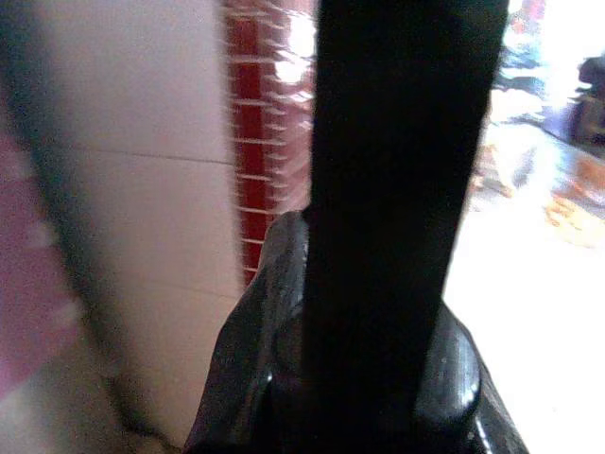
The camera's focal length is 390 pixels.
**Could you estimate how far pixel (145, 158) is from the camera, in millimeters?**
565 millimeters or so.

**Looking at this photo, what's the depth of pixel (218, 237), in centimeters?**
58.0 centimeters.

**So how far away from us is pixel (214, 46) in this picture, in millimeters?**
About 452 millimeters.

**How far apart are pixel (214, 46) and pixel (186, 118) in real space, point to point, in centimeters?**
Best guess: 10.3 centimeters.

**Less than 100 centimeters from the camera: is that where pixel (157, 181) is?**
Yes.

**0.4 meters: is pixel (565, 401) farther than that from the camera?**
Yes.

